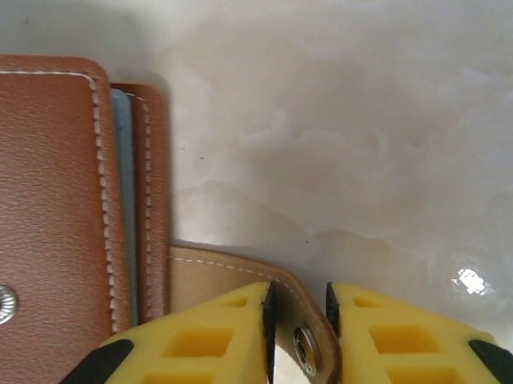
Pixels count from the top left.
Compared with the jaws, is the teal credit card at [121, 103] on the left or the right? Left, I think.
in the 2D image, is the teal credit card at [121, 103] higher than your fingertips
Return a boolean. True.
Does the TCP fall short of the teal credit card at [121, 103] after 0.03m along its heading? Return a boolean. False
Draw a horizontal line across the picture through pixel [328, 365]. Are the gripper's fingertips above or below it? The gripper's fingertips appear above pixel [328, 365] in the picture.
